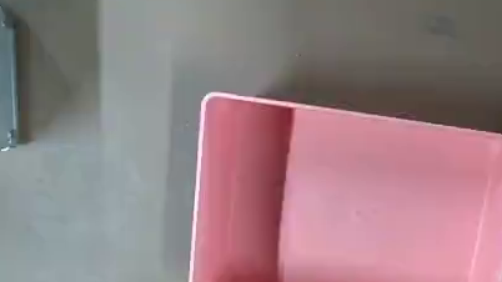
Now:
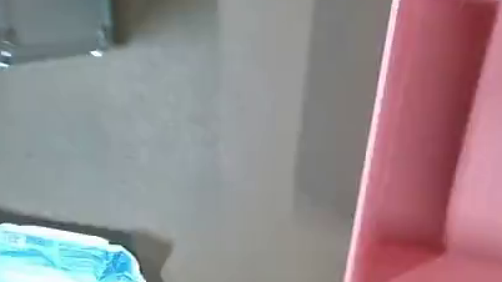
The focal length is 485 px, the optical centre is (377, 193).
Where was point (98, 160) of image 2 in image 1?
[2, 232]
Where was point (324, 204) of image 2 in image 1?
[186, 256]
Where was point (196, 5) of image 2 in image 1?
[85, 114]
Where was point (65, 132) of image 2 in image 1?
out of view
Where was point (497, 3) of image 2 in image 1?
[290, 107]
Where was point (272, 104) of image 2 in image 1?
[143, 182]
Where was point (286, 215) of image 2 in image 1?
[157, 267]
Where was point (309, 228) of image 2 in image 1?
[176, 277]
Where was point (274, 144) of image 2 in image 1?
[146, 212]
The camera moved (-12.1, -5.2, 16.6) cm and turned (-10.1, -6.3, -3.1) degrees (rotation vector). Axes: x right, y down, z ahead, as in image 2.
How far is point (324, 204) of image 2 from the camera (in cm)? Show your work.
Match in image 1: (186, 256)
Lens distortion: small
With the camera's turn undone = (186, 256) rotated by (10.1, 6.3, 3.1) degrees = (245, 161)
Parallax in x = 245 − 324 = -79 px
Pixels from centre = 245 − 377 = -132 px
Depth = (focal length × move right − pixels from centre × move ahead) ÷ parallax = (485 × (-12.1) − (-132) × 16.6) ÷ (-79) = (-5868.5 − (-2191.2)) ÷ (-79) = -3677.3 ÷ (-79) = 46.5 cm
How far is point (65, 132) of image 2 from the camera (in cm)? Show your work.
Match in image 1: out of view, so can't triangulate
Depth by eye ≈ 48.0 cm
